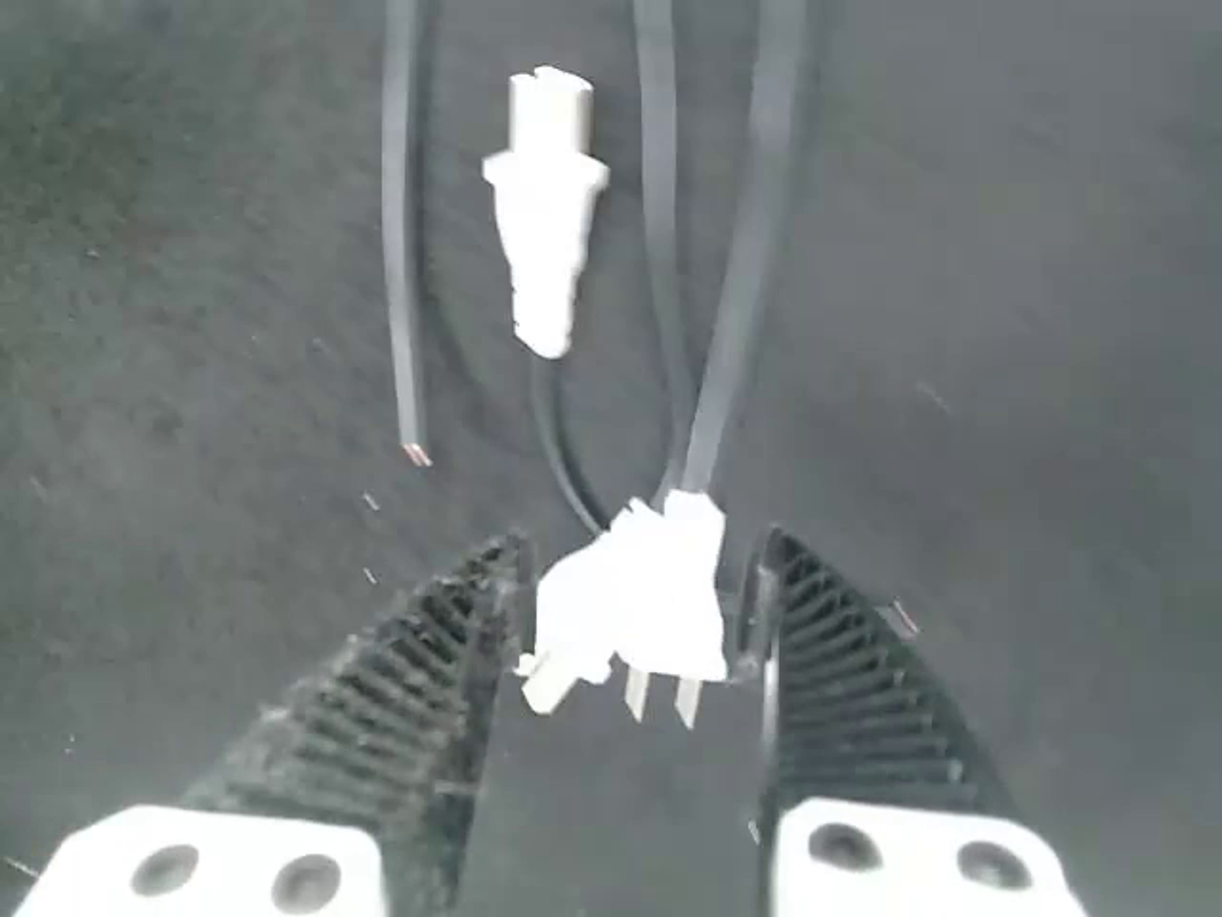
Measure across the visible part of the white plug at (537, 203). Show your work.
Real size ≈ 4.8 cm
Endpoints: (513, 309), (568, 72)
Apparent size = √((568 - 513)² + (309 - 72)²) = 243 px
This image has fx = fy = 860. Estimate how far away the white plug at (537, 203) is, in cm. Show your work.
Depth = focal length · real size / apparent size = 860 · 4.8 / 243 = 17.0 cm
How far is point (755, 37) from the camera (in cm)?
17.1
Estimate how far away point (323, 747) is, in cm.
8.8
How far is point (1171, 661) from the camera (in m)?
0.225
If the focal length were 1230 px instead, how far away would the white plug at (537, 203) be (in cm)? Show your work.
Depth = focal length · real size / apparent size = 1230 · 4.8 / 243 = 24.3 cm
